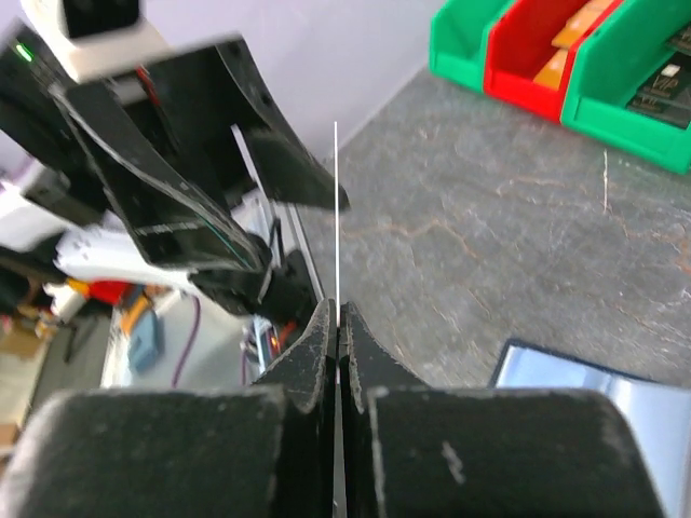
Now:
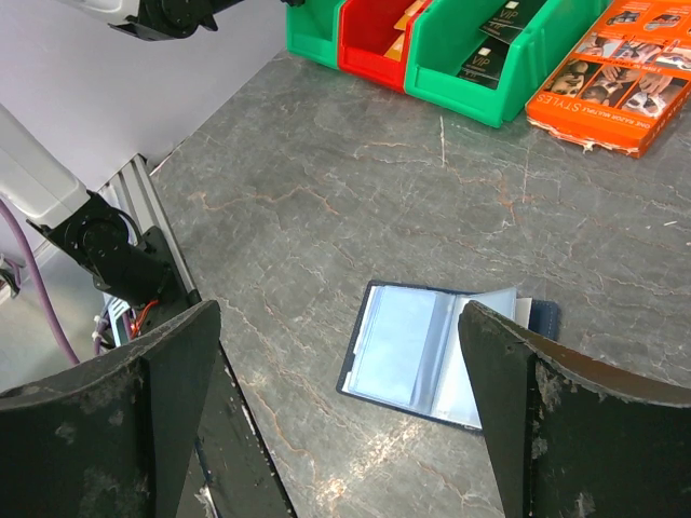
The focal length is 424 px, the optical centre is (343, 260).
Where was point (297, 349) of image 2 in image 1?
hidden
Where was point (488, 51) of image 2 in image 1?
[676, 69]
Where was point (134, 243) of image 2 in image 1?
[278, 263]
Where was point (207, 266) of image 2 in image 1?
[342, 294]
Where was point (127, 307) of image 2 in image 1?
[270, 325]
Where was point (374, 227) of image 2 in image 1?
[516, 276]
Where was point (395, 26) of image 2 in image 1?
[553, 42]
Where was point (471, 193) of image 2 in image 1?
[639, 250]
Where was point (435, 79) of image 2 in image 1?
[601, 112]
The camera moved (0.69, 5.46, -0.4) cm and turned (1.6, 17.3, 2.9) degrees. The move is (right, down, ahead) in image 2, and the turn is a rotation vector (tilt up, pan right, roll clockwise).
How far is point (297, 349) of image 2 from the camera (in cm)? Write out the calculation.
In image 1: hidden, so can't triangulate
Depth: about 39.8 cm
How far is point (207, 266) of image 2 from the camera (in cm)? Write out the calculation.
In image 1: (342, 294)
Lens distortion: small
Corrected for the turn = (342, 294) rotated by (-1.6, -17.3, -2.9) degrees = (212, 311)
Parallax in y = 311 - 266 = 45 px
Pixels from centre = 311 - 260 = 51 px
Depth = (focal length * move down - pixels from centre * move ahead) / parallax = (424 * 5.46 - 51 * (-0.4)) / 45 = (2315.04 - (-20.4)) / 45 = 2335.44 / 45 = 51.9 cm
